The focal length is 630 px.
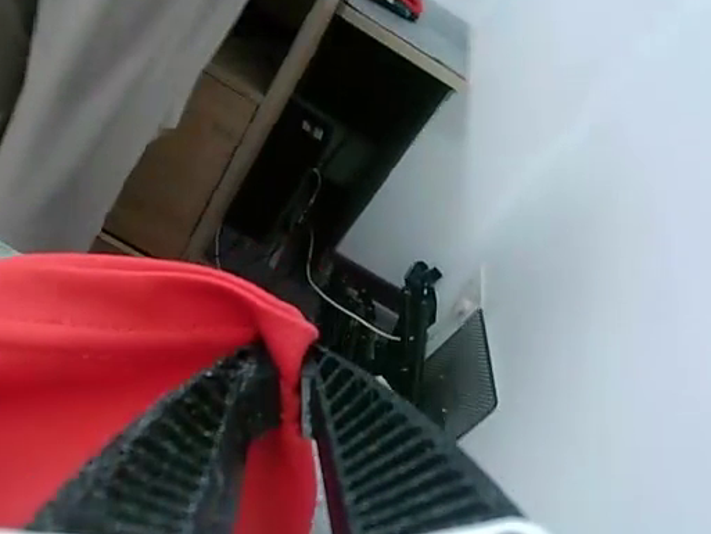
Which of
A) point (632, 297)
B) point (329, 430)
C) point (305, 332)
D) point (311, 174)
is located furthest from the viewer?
point (311, 174)

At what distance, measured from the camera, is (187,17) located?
1.927 ft

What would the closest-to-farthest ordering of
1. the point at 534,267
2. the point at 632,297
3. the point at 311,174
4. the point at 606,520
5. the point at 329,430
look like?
the point at 329,430 < the point at 606,520 < the point at 632,297 < the point at 534,267 < the point at 311,174

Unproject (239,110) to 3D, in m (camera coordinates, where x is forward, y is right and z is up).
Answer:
(0.909, -0.171, 0.230)

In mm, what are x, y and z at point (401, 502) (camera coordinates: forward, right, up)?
(87, 6, -32)

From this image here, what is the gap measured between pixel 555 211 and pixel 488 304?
0.198 m

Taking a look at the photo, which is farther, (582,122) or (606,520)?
(582,122)

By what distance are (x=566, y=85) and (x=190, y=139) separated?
0.708 m

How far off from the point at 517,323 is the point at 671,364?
328 mm

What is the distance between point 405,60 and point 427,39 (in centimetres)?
7.4

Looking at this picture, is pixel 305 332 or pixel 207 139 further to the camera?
pixel 207 139

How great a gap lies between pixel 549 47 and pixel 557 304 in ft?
1.882

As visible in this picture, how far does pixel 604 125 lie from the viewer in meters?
1.081

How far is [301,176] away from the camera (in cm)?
132.9

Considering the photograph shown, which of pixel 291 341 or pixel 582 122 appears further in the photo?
pixel 582 122

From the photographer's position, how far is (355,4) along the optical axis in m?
1.088

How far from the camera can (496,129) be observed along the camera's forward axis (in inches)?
52.28

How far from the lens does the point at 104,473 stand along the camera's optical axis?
0.087 meters

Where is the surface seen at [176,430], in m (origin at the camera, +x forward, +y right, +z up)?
(0.099, -0.028, -0.026)

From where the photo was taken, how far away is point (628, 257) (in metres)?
0.868

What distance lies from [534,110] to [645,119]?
0.985 ft

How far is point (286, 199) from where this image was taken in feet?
4.464

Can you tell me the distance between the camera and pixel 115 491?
8.5 cm
